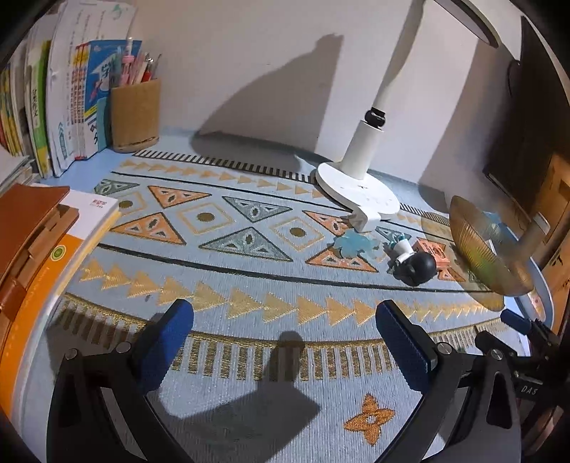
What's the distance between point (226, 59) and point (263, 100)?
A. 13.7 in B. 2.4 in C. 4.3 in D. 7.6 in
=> C
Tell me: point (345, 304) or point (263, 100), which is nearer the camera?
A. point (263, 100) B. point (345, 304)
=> B
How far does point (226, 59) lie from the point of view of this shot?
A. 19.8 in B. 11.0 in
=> B
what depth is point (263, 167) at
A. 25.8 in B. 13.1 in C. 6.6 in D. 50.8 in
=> B
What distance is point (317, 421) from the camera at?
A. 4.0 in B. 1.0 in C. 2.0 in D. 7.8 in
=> A
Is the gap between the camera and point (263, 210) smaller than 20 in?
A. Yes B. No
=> A
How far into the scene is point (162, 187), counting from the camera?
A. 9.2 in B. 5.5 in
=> A
